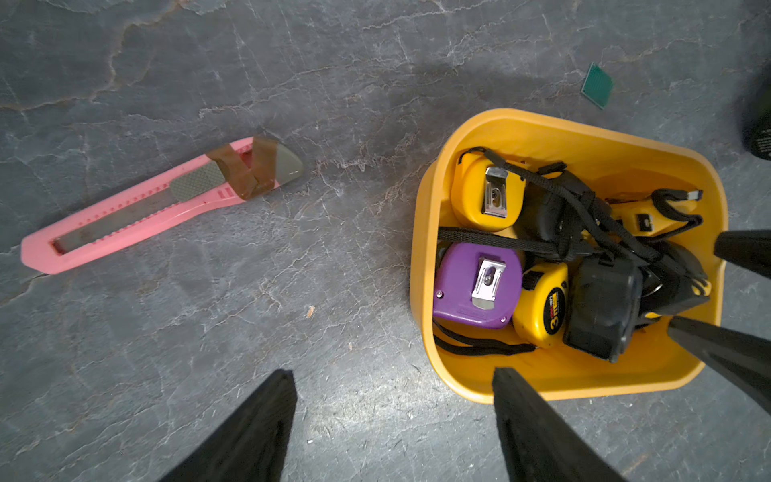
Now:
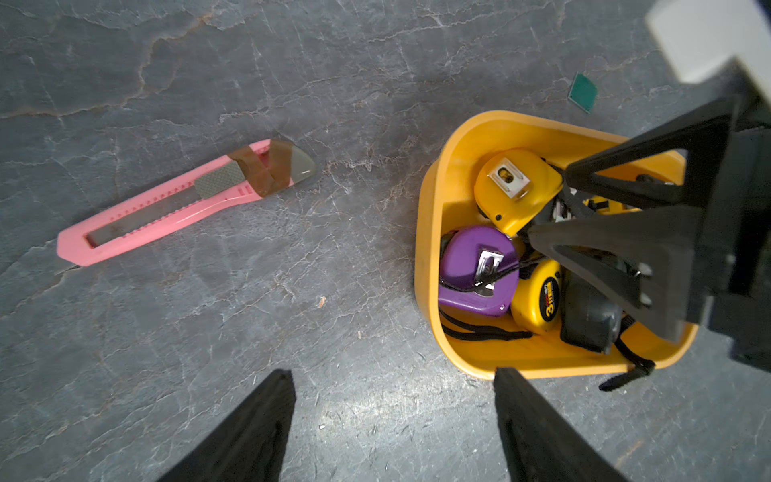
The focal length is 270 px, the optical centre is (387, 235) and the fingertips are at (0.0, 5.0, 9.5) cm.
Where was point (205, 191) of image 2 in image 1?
[182, 194]
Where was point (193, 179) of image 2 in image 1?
[169, 181]
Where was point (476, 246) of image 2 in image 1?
[476, 255]
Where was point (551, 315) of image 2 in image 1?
[556, 327]
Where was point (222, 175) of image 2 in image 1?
[200, 176]
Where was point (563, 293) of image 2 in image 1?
[570, 303]
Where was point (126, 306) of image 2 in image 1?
[99, 316]
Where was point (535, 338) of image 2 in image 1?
[537, 351]
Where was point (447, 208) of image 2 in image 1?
[446, 211]
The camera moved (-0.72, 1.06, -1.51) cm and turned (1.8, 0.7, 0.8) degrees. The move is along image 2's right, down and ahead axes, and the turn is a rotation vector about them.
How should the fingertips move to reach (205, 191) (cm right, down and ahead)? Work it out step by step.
Same point in image 1: (182, 194)
Lens distortion: small
Corrected for the turn = (182, 194) rotated by (-1.8, -0.7, -0.8) degrees = (177, 205)
Disparity in x = 177 - 205 = -28 px
Pixels from centre = 177 - 387 = -210 px
Depth = (focal length · move right - pixels from centre · move ahead) / disparity = (270 · (-0.72) - (-210) · (-1.51)) / (-28) = (-194.4 - 317.1) / (-28) = -511.5 / (-28) = 18.3 cm
Right of the camera ≈ -12.4 cm
Down from the camera ≈ -2.8 cm
From the fingertips = (right, down, depth) - fingertips = (-12.4, -2.8, 18.3) - (0.0, 5.0, 9.5) = (-12.4, -7.8, 8.8) cm
Is that point where the fingertips would close? no
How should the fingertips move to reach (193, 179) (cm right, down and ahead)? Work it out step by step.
Same point in image 1: (169, 181)
Lens distortion: small
Corrected for the turn = (169, 181) rotated by (-1.8, -0.7, -0.8) degrees = (164, 192)
Disparity in x = 164 - 193 = -29 px
Pixels from centre = 164 - 387 = -223 px
Depth = (focal length · move right - pixels from centre · move ahead) / disparity = (270 · (-0.72) - (-223) · (-1.51)) / (-29) = (-194.4 - 336.73) / (-29) = -531.13 / (-29) = 18.3 cm
Right of the camera ≈ -13.2 cm
Down from the camera ≈ -3.5 cm
From the fingertips = (right, down, depth) - fingertips = (-13.2, -3.5, 18.3) - (0.0, 5.0, 9.5) = (-13.2, -8.5, 8.8) cm
Is that point where the fingertips would close? no
